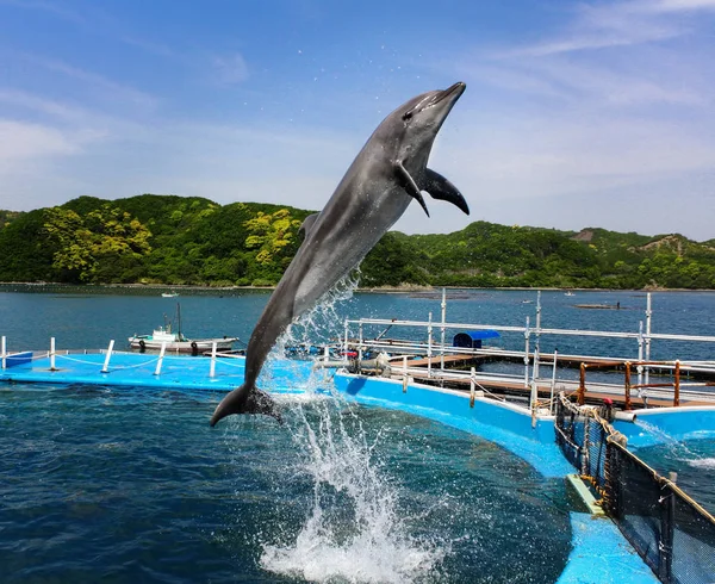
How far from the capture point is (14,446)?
13883 millimetres

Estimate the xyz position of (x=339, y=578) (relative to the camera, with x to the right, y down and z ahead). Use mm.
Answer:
(-241, 3742, 7617)

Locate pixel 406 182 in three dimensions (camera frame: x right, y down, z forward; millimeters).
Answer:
(447, -985, 5270)

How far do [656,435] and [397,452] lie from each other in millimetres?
6544

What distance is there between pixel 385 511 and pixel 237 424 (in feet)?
25.8

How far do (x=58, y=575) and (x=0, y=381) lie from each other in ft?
54.7

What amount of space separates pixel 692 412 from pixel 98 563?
46.2 ft

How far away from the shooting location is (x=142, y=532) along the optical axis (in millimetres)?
9266

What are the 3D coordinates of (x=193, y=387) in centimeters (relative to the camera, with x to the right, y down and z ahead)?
(-590, 346, 2102)

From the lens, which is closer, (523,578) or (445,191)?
(445,191)

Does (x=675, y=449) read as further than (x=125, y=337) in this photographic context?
No

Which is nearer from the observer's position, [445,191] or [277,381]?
[445,191]

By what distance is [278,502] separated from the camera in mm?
10625

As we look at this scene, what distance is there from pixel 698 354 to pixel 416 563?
4846cm

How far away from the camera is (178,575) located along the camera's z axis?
26.1 ft

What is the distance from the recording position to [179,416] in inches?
675

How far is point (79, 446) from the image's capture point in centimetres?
1395

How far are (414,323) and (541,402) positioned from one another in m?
4.46

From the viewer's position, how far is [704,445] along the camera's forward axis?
47.1 ft

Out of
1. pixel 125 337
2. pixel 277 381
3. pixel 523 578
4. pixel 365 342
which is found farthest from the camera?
pixel 125 337

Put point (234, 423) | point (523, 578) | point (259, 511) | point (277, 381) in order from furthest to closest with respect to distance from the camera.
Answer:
point (277, 381)
point (234, 423)
point (259, 511)
point (523, 578)

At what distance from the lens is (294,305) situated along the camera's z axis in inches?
238

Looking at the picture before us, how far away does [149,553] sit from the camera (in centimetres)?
855
